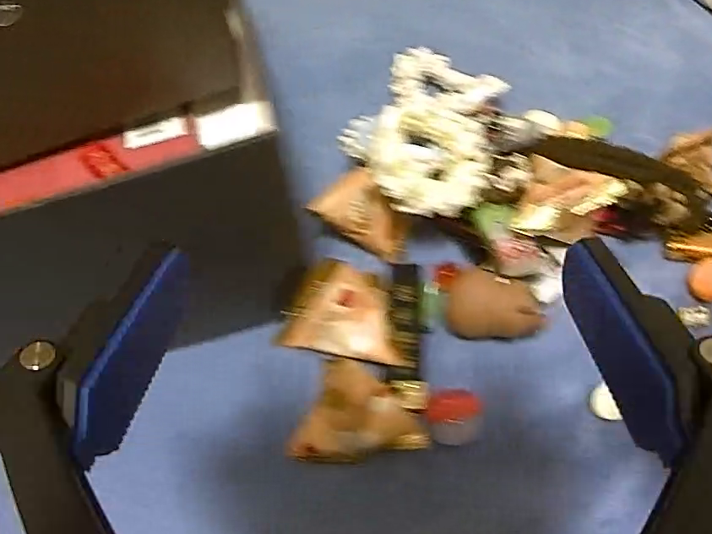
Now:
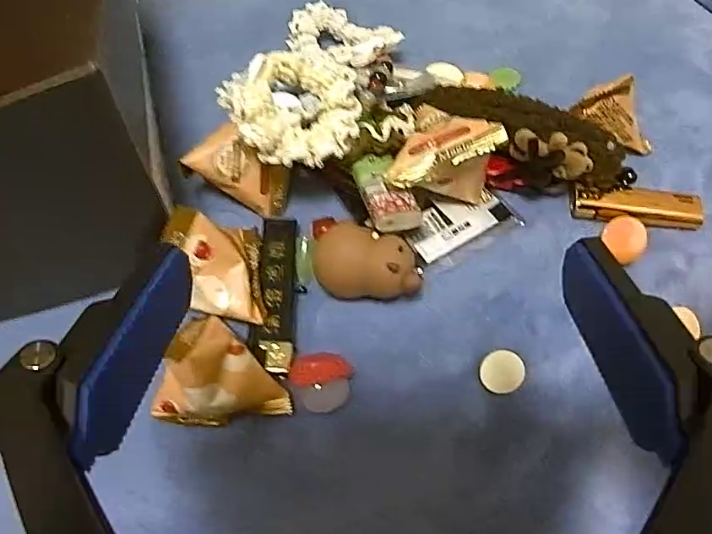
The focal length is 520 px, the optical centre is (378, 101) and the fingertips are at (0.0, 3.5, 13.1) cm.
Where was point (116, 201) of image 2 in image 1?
[256, 253]
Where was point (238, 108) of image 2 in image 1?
[373, 159]
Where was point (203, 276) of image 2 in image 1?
[341, 321]
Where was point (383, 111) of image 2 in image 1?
[502, 162]
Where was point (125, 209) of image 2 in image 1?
[264, 261]
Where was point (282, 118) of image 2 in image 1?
[416, 170]
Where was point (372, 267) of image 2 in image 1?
[501, 310]
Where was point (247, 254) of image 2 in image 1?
[384, 300]
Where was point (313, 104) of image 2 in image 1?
[439, 155]
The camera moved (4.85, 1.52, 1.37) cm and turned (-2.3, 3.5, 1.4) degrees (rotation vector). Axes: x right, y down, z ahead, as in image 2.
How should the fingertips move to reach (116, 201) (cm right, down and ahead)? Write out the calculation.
In image 1: (256, 253)
Lens distortion: too large to triangulate
Depth: about 18.7 cm
Right of the camera: about -10.5 cm
Down from the camera: about 4.0 cm
From the fingertips = (right, down, depth) - fingertips = (-10.5, 4.0, 18.7) - (0.0, 3.5, 13.1) = (-10.5, 0.5, 5.6) cm
Between the fingers? no
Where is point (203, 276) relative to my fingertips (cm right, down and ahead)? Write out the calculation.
In image 1: (341, 321)
Lens distortion: too large to triangulate
Depth: about 20.6 cm
Right of the camera: about -7.5 cm
Down from the camera: about 7.6 cm
From the fingertips = (right, down, depth) - fingertips = (-7.5, 7.6, 20.6) - (0.0, 3.5, 13.1) = (-7.5, 4.1, 7.5) cm
Between the fingers? no
